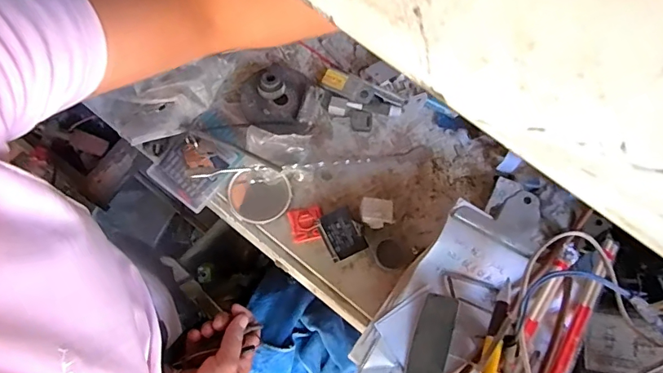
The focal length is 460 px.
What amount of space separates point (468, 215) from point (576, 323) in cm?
12.4

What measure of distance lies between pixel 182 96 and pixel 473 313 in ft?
1.113

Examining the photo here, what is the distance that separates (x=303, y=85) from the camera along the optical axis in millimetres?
502

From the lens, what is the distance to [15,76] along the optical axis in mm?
218

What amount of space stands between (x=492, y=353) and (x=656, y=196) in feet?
1.010

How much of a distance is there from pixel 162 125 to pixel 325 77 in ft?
0.597

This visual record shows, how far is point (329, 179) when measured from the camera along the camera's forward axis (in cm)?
48.3

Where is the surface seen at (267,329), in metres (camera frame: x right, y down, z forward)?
(-0.090, 0.198, 0.614)

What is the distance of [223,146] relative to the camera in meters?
0.469

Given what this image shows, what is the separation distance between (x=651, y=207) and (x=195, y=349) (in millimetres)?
469

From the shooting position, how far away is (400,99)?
508mm

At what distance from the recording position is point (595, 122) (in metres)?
0.078

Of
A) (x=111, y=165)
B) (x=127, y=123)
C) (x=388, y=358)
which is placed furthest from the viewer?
(x=111, y=165)

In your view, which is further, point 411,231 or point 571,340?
point 411,231

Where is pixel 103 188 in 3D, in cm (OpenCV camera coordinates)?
(-42.8, 0.5, 82.0)

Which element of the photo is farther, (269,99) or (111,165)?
(111,165)

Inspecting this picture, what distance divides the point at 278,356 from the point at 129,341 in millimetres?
299

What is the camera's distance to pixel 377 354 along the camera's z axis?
36.5cm

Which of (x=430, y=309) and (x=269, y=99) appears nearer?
(x=430, y=309)

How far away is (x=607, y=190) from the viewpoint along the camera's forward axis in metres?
0.088

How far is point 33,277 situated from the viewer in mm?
233

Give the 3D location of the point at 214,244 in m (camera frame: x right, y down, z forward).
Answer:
(-0.204, 0.100, 0.765)

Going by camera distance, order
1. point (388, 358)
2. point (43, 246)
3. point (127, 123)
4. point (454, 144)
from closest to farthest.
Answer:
1. point (43, 246)
2. point (388, 358)
3. point (127, 123)
4. point (454, 144)
